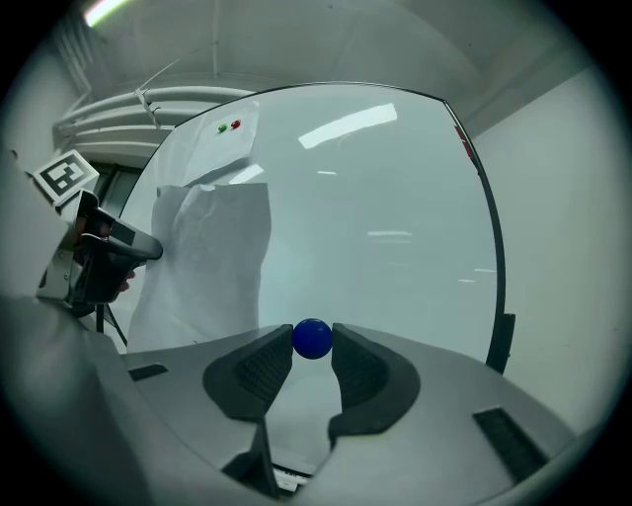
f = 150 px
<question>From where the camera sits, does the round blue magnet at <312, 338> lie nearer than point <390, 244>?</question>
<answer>Yes.</answer>
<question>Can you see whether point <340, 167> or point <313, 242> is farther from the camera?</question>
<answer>Point <340, 167>.</answer>
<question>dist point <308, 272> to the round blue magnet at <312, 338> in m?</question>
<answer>0.085 m.</answer>
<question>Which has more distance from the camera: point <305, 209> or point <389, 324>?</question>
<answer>Point <305, 209>.</answer>
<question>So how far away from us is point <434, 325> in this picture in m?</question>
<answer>0.137 m.</answer>
